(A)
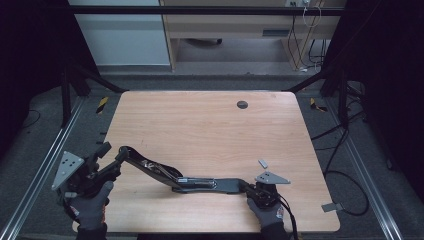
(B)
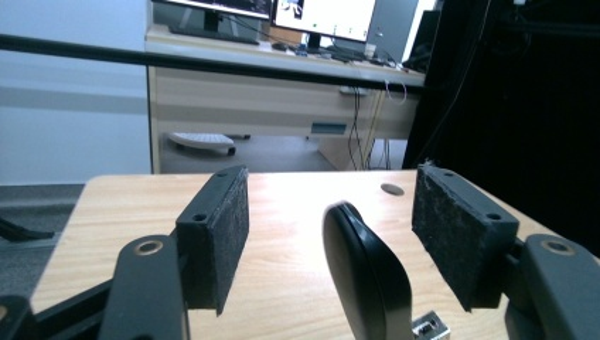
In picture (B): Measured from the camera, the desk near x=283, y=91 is 163 cm away.
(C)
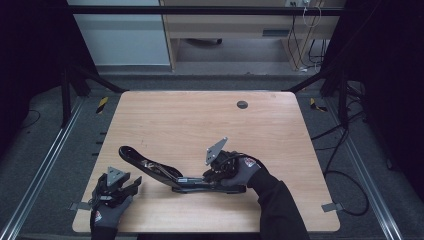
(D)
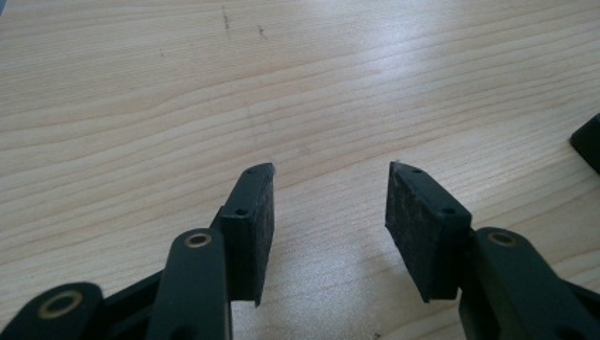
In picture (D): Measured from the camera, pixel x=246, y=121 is 16 cm away.
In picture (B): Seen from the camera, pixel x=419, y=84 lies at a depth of 149 cm.
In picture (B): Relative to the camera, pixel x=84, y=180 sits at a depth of 136 cm.
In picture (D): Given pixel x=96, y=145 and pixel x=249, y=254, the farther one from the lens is pixel x=96, y=145.
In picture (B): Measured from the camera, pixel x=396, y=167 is 201 cm away.
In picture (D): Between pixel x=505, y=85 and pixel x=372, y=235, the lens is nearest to pixel x=372, y=235.
